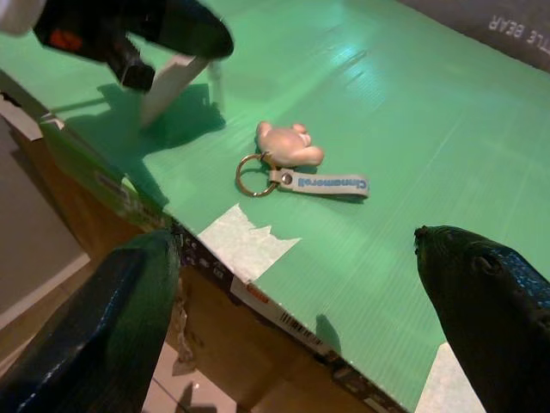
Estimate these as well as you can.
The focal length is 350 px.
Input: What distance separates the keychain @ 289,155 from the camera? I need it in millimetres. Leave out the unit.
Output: 249
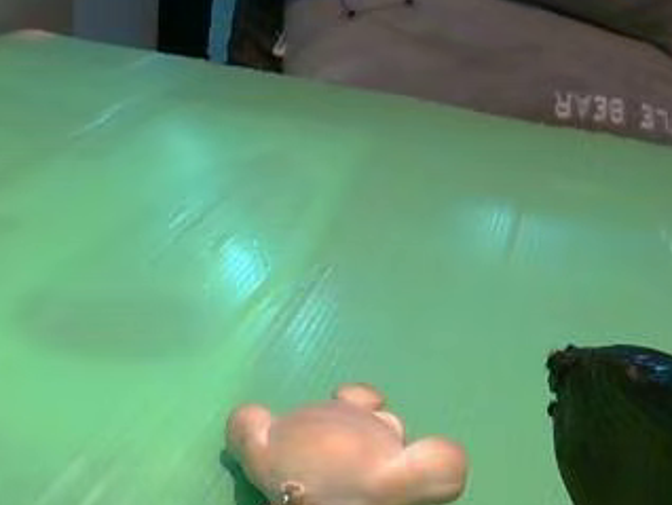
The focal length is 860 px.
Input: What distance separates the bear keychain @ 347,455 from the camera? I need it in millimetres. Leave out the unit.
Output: 185
